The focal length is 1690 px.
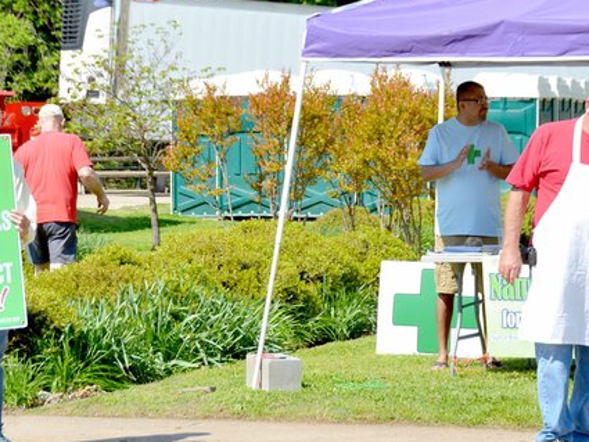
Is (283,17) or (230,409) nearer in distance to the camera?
(230,409)

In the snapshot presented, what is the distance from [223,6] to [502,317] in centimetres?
2444

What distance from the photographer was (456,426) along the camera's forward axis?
10.0 metres

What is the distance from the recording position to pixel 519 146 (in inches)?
1307

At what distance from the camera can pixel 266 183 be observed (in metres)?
23.0

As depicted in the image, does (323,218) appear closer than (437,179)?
No

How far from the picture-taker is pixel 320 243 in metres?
15.8

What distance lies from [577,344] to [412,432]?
175 cm

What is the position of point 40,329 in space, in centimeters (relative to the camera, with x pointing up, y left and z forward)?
(-74, 173, 1167)

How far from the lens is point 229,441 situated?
9.59m

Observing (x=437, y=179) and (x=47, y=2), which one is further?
(x=47, y=2)

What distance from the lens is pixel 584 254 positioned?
27.5 ft

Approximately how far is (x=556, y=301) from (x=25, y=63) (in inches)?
1349

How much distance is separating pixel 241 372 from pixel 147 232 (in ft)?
47.0

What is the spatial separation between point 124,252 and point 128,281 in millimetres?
885

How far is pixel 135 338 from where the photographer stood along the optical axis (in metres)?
12.3

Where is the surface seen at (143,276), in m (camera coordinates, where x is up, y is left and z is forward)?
(-0.44, 1.19, 13.48)

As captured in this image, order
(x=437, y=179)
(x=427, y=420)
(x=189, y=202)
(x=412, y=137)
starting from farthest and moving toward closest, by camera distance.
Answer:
(x=189, y=202) → (x=412, y=137) → (x=437, y=179) → (x=427, y=420)

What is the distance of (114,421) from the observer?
1047 centimetres

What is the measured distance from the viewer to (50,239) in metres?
14.8

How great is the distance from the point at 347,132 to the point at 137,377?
1000 centimetres

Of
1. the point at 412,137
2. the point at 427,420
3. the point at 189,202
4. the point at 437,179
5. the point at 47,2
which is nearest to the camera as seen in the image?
the point at 427,420

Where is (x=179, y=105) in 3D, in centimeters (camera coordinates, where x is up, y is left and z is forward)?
(164, 164, 2418)
